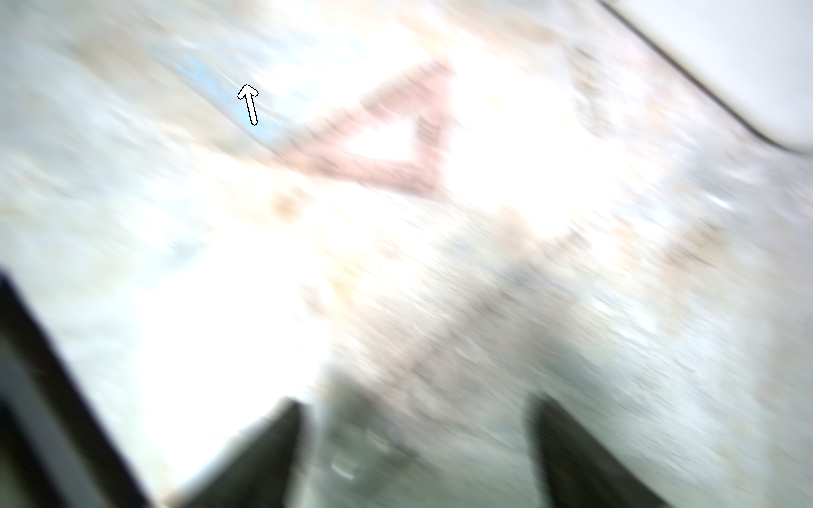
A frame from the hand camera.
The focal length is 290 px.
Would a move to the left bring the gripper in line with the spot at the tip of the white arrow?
Yep.

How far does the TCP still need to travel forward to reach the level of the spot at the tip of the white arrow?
4.0 inches.

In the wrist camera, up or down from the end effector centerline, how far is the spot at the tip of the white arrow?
Up 3.6 inches.

